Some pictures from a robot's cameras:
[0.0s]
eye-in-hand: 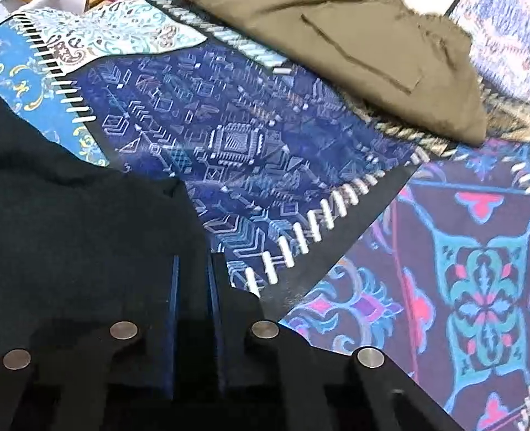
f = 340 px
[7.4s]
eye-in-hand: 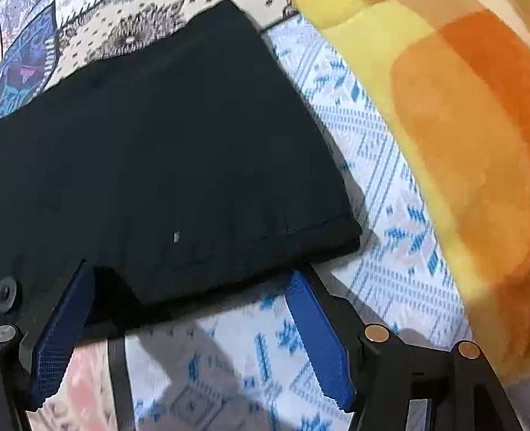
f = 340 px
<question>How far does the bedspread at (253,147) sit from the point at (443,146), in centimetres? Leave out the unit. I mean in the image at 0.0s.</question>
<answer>15.5</answer>
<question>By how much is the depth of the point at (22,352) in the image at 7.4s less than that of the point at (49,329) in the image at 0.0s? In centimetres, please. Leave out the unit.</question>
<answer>4.9</answer>
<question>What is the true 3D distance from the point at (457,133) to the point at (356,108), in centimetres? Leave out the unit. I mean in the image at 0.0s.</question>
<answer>8.8</answer>
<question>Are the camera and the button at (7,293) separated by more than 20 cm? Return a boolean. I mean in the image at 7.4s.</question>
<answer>false</answer>
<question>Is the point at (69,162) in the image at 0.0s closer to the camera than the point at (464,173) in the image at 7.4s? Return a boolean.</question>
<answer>false</answer>
